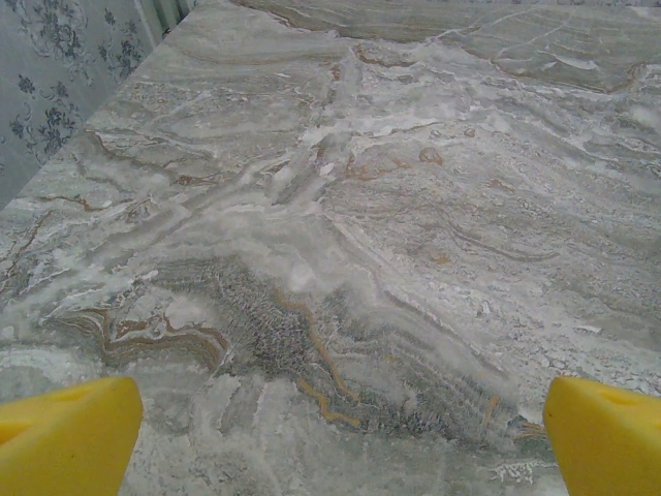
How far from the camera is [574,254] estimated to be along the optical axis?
18.9 cm

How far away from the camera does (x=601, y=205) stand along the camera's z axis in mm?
207

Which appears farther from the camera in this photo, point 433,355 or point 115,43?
point 115,43

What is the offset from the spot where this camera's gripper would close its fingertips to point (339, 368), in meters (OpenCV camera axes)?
(0.000, 0.013, 0.068)

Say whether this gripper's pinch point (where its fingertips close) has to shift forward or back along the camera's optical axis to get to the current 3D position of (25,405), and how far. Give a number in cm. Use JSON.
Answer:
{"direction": "back", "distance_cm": 1.8}

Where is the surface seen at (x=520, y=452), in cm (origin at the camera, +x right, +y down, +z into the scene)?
(6.4, 7.1, 13.9)

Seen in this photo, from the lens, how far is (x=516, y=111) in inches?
10.25

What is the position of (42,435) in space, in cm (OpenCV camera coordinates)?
(-4.8, 3.1, 6.5)

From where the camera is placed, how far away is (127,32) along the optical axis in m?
0.384

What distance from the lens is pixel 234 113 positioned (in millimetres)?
276

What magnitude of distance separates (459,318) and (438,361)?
2.2cm

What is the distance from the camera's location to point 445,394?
0.153 meters

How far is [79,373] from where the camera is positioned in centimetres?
16.5

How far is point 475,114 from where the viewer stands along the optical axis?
26.0 cm

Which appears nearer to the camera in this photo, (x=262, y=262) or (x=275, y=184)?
(x=262, y=262)

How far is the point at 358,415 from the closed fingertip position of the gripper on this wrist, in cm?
6.3

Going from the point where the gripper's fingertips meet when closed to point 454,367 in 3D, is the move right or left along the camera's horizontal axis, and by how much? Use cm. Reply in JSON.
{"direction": "right", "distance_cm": 4.6}

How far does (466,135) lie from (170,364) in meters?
0.205

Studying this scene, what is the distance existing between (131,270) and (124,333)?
0.035 metres

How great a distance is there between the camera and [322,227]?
20.8cm

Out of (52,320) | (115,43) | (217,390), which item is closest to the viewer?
(217,390)

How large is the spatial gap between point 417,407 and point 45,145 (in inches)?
13.28

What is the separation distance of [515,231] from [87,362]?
20.3cm

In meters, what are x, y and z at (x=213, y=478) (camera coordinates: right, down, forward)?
(-0.042, 0.080, 0.139)

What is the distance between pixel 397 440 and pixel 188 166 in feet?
0.621

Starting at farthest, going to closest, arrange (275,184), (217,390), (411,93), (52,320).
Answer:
(411,93)
(275,184)
(52,320)
(217,390)

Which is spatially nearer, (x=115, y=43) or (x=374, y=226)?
(x=374, y=226)
